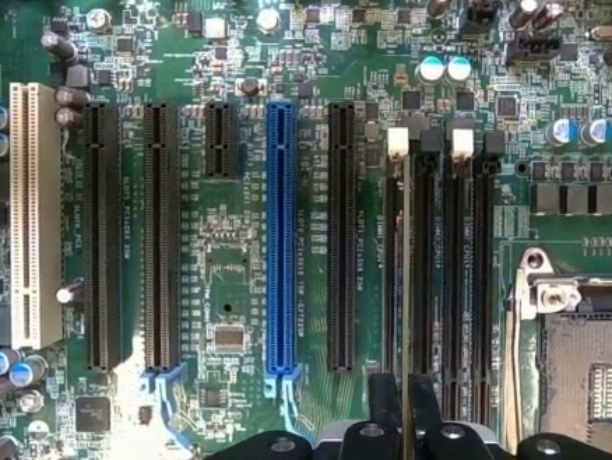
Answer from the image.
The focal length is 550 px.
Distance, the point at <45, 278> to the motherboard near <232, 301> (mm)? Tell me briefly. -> About 61 millimeters.
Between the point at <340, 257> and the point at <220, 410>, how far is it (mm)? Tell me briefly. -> Looks like 69 millimeters.
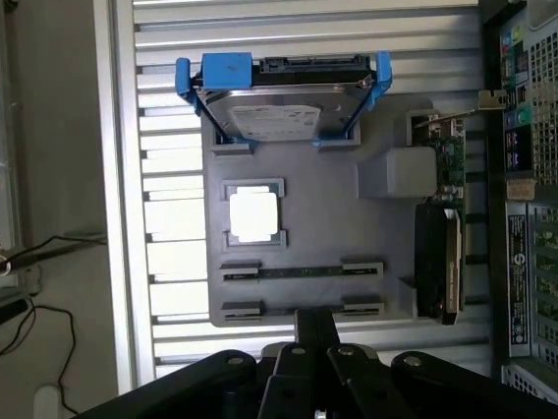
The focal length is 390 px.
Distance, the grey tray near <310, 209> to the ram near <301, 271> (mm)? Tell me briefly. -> About 59 millimeters.
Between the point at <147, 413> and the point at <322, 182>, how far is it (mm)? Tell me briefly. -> Looks like 294 millimeters.
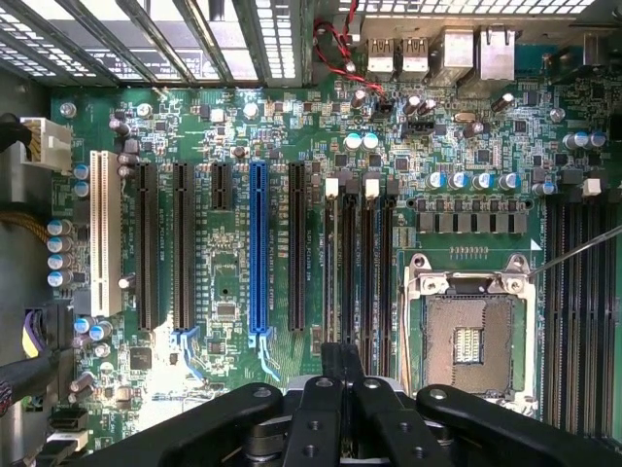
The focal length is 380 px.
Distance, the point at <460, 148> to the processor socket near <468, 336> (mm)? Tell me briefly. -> About 105 millimeters.
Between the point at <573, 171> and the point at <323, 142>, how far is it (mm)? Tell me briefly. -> Looks like 140 millimeters.
